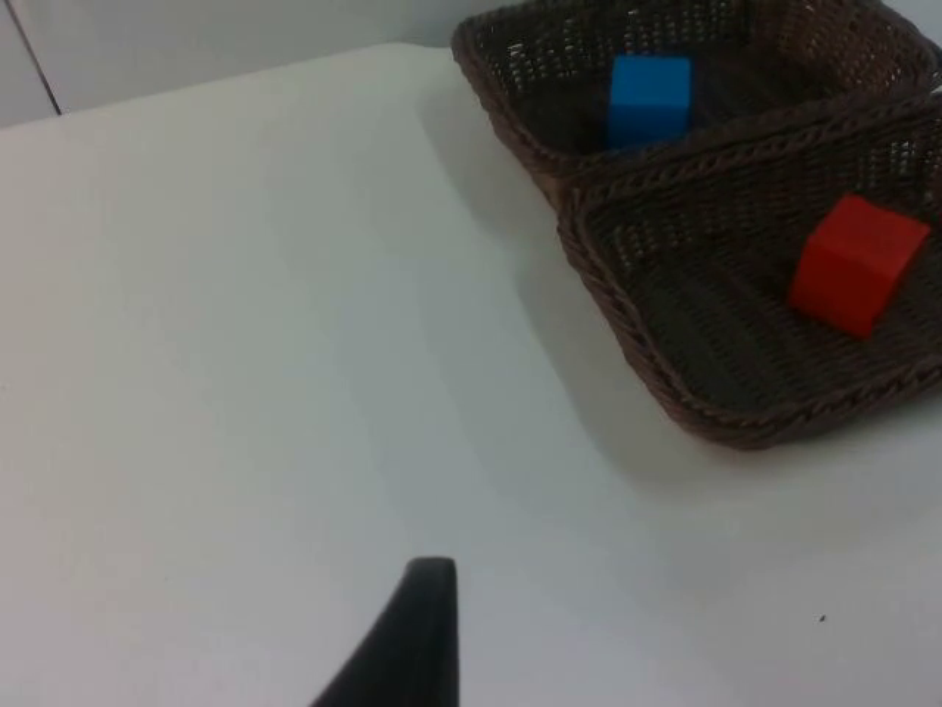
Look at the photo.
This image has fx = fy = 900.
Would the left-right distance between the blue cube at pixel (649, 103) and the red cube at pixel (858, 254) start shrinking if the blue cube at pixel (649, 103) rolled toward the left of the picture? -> no
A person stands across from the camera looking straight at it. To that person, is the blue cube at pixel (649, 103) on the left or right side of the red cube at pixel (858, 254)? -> right
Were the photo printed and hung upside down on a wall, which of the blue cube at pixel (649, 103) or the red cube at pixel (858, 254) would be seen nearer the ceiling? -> the red cube
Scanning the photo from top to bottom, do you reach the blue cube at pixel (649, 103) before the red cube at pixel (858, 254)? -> yes
